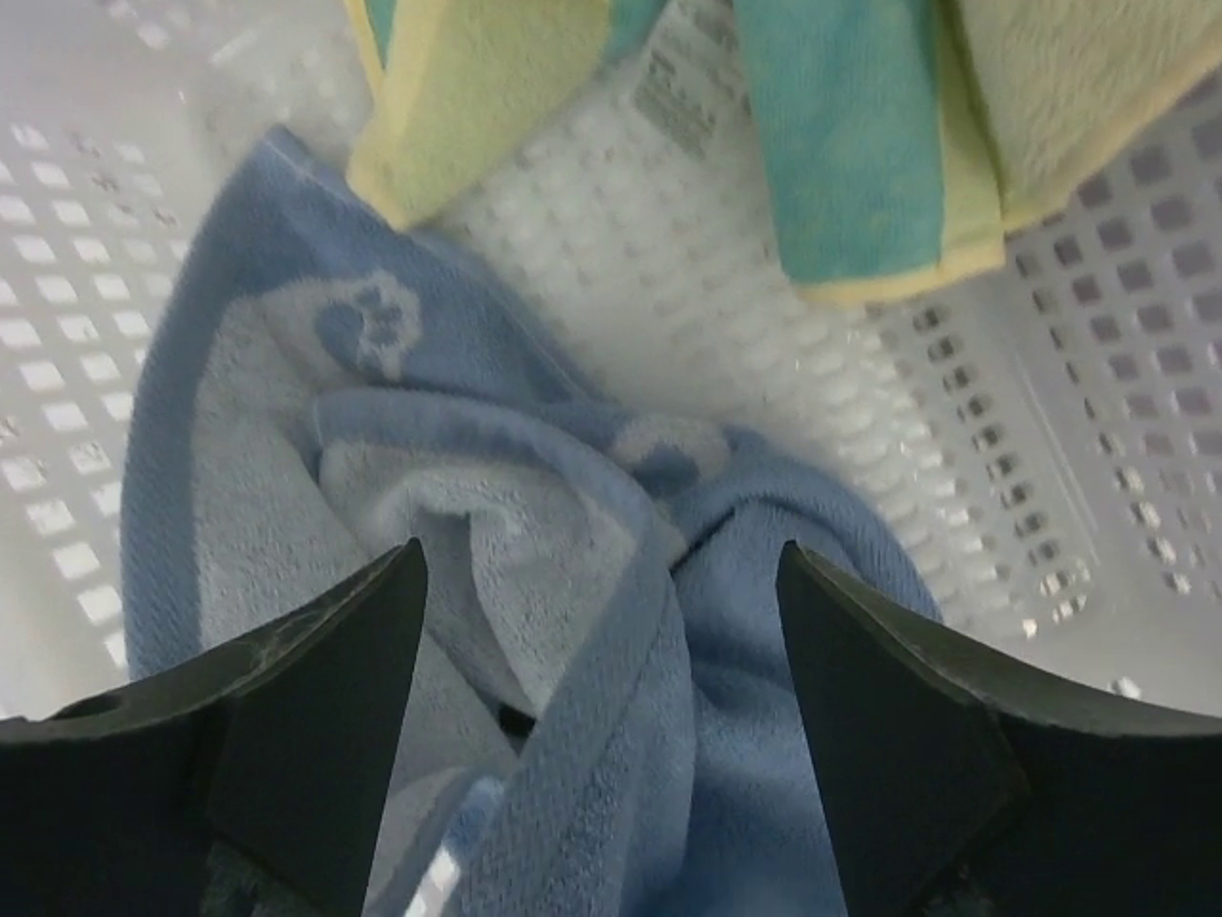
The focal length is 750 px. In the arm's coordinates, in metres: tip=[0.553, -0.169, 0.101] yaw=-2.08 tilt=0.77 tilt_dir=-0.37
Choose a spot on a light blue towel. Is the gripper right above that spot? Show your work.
Light blue towel: at (350, 396)
Spot straight below the gripper: (619, 527)
Gap right in the picture ≈ -0.075 m
Gap up in the picture ≈ 0.032 m
Picture right, in the arm's axes = (cos(yaw), sin(yaw)) = (cos(-2.08), sin(-2.08)) = (-0.487, -0.873)
Picture up, in the arm's axes = (-sin(yaw), cos(yaw)) = (0.873, -0.487)
Move = gap right · picture right + gap up · picture up = -0.075 · (-0.487, -0.873) + 0.032 · (0.873, -0.487) = (0.064, 0.050) m
Goal = tip + move = (0.553, -0.169) + (0.064, 0.050) = (0.617, -0.119) m
Distance to move = √(0.064² + 0.050²) = 0.081 m
Lined up (within 0.02 m)? 0.081 ≥ 0.02, so no
